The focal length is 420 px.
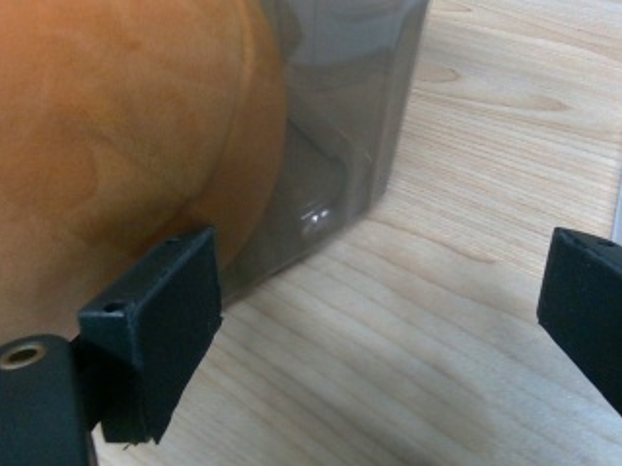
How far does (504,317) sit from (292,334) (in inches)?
2.62

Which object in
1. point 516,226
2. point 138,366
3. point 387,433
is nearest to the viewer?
point 138,366

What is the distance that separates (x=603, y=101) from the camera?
0.596 ft

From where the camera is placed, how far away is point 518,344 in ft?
0.404

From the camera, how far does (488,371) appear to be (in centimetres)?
12.0

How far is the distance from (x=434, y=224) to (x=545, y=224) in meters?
0.040

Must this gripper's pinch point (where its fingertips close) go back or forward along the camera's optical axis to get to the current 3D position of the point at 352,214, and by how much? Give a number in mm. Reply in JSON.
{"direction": "forward", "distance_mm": 46}

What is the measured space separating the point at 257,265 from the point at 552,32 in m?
0.201

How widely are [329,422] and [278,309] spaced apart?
3.8cm

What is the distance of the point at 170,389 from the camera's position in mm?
75

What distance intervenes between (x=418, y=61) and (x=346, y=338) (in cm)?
15.1

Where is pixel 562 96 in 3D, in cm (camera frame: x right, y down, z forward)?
(11.6, -6.3, 18.6)

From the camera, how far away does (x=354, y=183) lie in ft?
0.536

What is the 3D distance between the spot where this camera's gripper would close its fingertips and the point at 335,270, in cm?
3.4

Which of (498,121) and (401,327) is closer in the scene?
(401,327)

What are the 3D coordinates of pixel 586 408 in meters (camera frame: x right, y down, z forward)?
(0.076, 0.049, 0.111)

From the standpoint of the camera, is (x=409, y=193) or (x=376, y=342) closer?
(x=376, y=342)

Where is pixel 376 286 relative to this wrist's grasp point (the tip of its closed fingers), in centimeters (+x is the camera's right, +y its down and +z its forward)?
(0.6, 1.1, 2.8)

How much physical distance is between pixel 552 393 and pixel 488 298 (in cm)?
3.2

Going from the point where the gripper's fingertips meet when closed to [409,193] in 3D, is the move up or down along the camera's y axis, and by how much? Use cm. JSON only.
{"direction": "up", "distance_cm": 2.2}

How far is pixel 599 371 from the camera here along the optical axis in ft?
0.235

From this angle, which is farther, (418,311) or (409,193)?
(409,193)

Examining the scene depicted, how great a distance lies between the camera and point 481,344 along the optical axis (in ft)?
0.408

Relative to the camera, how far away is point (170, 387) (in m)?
0.075

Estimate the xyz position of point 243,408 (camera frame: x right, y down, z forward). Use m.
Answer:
(-0.019, 0.050, 0.121)

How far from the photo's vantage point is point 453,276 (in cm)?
13.9

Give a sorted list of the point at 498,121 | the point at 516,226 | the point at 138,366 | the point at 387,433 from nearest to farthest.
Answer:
the point at 138,366, the point at 387,433, the point at 516,226, the point at 498,121
